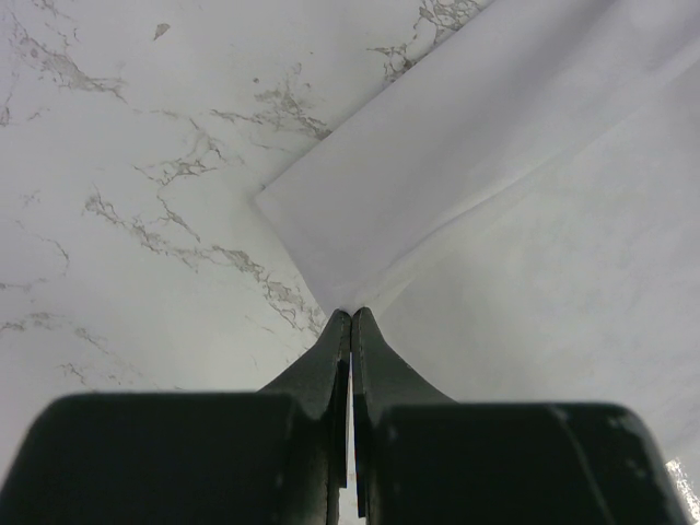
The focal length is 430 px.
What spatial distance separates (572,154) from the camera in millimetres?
256

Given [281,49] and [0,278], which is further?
[0,278]

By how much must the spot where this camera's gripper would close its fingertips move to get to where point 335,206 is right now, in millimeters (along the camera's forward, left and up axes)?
(112, 11, 54)

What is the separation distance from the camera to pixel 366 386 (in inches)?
3.21

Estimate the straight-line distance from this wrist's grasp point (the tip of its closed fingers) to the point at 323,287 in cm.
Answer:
12.1

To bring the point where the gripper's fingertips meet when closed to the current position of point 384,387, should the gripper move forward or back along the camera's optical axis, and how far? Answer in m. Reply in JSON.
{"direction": "back", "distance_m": 0.069}

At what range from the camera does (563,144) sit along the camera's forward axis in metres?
0.253

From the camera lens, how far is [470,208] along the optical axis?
0.840 ft

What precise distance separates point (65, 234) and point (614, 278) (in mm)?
348

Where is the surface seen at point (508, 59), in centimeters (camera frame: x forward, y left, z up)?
(24.6, -8.8, 11.8)

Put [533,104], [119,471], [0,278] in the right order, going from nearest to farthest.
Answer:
[119,471]
[533,104]
[0,278]

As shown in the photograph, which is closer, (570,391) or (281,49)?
(281,49)

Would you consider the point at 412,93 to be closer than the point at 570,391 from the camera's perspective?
Yes

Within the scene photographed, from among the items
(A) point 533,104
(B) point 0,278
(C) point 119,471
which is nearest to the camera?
(C) point 119,471

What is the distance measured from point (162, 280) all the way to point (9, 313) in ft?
0.348

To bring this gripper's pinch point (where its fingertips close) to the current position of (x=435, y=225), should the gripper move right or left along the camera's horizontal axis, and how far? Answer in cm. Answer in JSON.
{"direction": "right", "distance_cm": 4.9}

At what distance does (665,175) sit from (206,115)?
280mm

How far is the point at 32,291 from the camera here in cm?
27.6

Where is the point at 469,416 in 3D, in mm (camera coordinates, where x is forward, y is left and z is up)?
(33, -9, -12)

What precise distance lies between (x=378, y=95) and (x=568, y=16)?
0.381 feet

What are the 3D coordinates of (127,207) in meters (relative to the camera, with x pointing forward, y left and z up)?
(0.267, 0.143, 0.036)

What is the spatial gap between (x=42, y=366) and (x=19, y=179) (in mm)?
123

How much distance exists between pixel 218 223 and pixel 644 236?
26.5 centimetres

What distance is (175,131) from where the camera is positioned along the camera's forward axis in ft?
0.850

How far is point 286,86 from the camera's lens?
254mm

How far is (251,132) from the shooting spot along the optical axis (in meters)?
0.258

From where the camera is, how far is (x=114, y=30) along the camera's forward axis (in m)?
0.251
